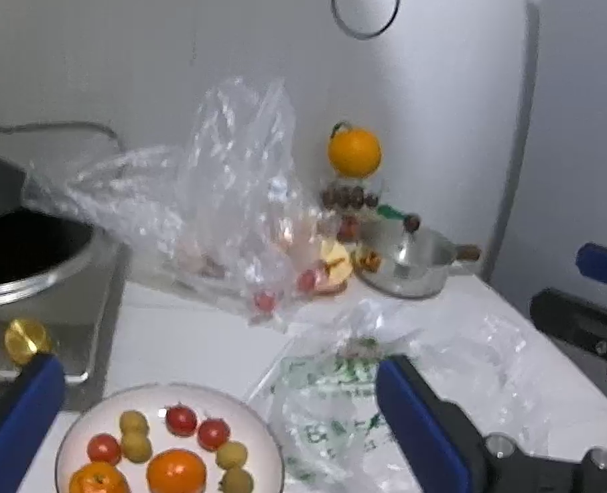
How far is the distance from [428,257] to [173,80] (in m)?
0.52

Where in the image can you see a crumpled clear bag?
(240, 197)

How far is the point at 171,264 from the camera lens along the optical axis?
0.50 metres

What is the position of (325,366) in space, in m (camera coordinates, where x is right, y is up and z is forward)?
(0.026, -0.127, 0.429)

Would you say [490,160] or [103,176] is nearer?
[103,176]

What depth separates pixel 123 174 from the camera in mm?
538

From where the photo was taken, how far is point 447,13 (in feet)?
2.55

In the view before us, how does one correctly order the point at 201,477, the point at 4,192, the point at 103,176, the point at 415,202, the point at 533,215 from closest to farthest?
the point at 201,477, the point at 4,192, the point at 103,176, the point at 533,215, the point at 415,202

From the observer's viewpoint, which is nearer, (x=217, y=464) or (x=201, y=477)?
(x=201, y=477)

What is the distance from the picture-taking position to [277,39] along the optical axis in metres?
0.69

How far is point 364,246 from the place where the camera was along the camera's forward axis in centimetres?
60.8

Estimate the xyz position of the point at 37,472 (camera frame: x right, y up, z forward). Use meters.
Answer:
(-0.208, -0.192, 0.248)

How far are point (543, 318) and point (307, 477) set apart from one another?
24.6cm

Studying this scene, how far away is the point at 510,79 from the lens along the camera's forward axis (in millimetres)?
910

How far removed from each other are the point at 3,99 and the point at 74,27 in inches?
7.13

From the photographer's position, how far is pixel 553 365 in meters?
0.49

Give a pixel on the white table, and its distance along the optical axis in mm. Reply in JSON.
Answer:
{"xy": [152, 336], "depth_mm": 446}

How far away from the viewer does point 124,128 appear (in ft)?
2.15

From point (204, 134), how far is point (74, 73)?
13.03 inches
